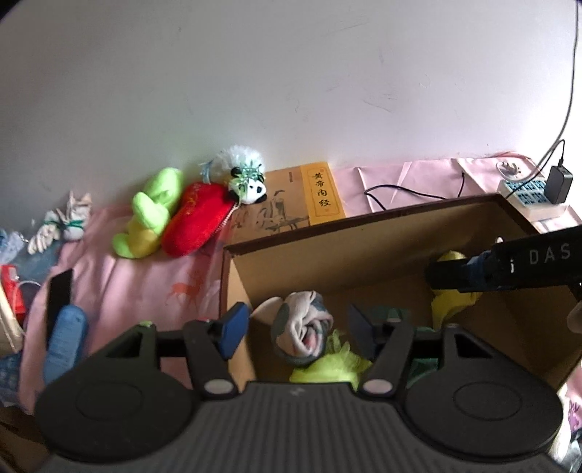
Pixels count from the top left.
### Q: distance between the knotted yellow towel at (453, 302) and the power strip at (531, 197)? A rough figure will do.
31 cm.

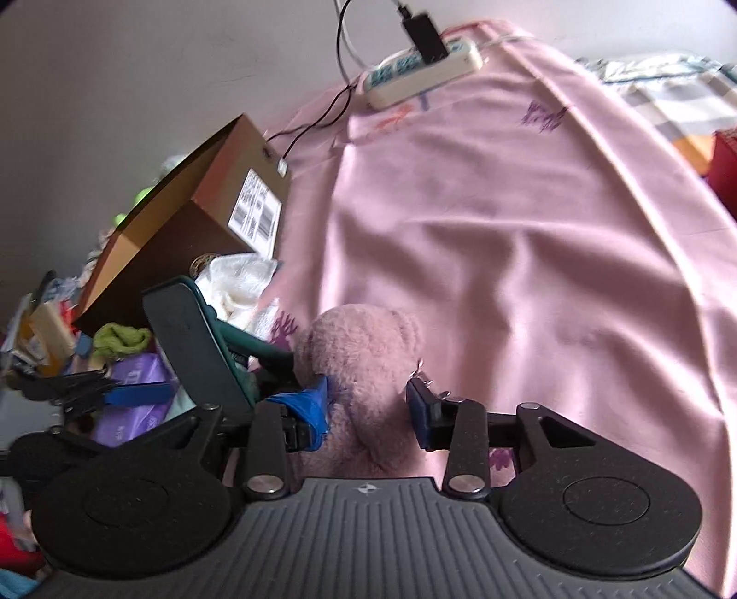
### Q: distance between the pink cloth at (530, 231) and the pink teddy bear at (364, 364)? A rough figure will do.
14 cm.

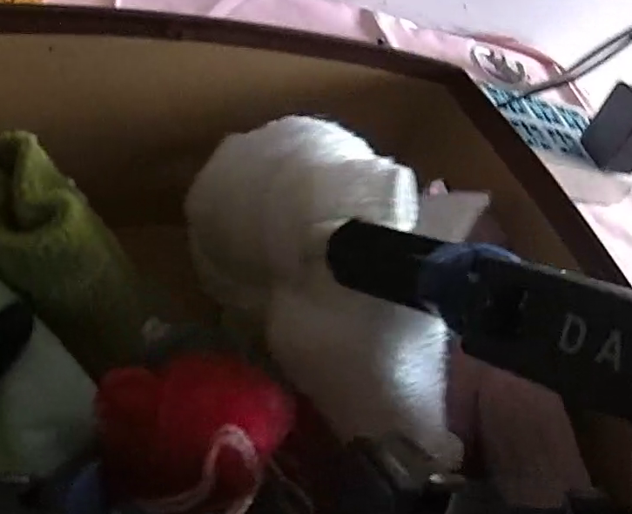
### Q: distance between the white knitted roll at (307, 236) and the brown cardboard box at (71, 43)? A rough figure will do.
11 cm.

